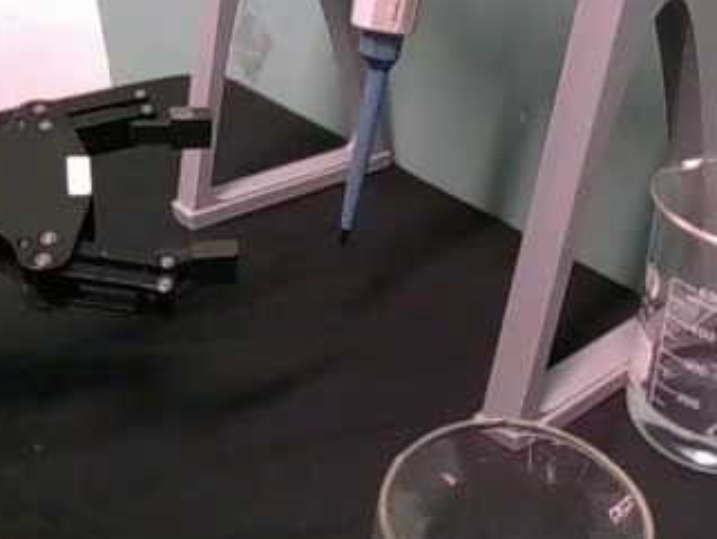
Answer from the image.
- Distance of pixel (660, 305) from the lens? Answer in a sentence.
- It's 35.9cm away.
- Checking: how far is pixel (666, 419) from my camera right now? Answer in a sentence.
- That's 37.4cm.
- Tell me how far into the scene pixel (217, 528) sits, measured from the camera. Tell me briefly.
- Around 36.0cm.
